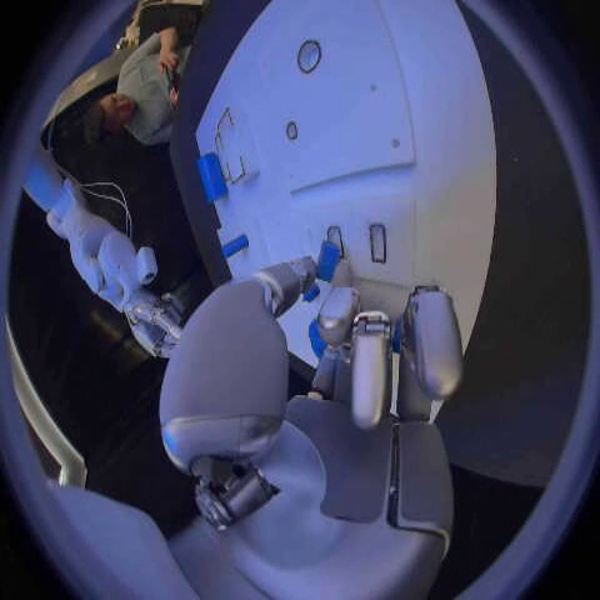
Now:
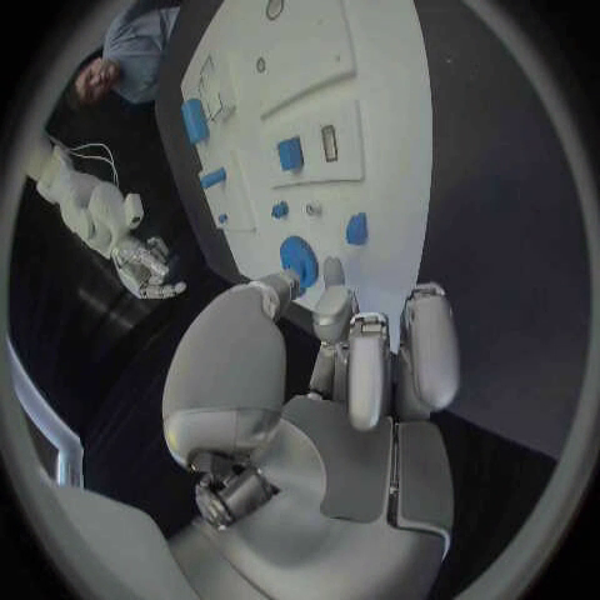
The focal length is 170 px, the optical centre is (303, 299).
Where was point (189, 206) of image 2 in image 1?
[206, 257]
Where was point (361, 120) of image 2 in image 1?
[416, 221]
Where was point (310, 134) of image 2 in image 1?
[354, 227]
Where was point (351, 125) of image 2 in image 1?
[406, 227]
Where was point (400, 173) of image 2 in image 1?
[452, 283]
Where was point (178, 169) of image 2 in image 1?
[195, 219]
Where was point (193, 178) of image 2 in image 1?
[210, 232]
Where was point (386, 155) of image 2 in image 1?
[440, 264]
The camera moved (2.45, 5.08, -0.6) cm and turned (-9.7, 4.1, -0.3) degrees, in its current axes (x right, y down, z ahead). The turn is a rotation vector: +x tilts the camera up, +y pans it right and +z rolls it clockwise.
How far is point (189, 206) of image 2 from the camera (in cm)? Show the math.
Match in image 1: (206, 257)
Lens distortion: too large to triangulate
Depth by eye ≈ 44.4 cm
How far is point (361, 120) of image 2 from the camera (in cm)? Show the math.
Match in image 1: (416, 221)
Lens distortion: too large to triangulate
Depth by eye ≈ 9.6 cm
